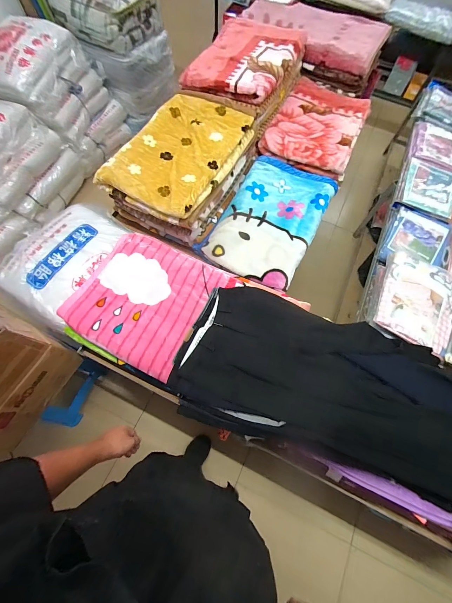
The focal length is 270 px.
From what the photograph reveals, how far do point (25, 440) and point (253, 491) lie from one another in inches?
46.59

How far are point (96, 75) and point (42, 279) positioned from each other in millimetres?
1673

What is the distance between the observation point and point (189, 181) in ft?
3.962

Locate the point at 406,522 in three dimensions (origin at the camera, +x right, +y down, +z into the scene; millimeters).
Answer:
(682, 834, 1022)

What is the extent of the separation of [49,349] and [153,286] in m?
0.443

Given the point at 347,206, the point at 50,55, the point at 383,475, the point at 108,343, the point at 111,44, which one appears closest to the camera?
the point at 383,475

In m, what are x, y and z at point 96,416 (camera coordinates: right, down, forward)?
(-0.784, 0.699, 1.641)

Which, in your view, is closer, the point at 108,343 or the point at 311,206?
the point at 108,343

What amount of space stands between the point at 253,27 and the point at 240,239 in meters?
1.422

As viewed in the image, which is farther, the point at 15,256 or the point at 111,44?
the point at 111,44

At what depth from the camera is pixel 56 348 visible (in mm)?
1008

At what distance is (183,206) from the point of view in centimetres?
111.3

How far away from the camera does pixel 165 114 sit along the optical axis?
1.384 metres

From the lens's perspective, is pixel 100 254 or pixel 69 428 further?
pixel 69 428

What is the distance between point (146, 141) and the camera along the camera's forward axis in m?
1.309

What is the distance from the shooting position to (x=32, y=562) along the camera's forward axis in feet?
0.677

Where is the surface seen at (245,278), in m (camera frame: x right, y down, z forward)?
(0.090, -0.105, 1.222)

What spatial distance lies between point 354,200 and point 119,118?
6.884 ft

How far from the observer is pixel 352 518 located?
4.599 ft

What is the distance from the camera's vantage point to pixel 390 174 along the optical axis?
225.1 cm

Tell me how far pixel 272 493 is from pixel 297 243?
1339 millimetres

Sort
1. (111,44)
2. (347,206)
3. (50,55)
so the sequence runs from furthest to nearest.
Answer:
(347,206) → (111,44) → (50,55)

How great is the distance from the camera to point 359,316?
1291mm
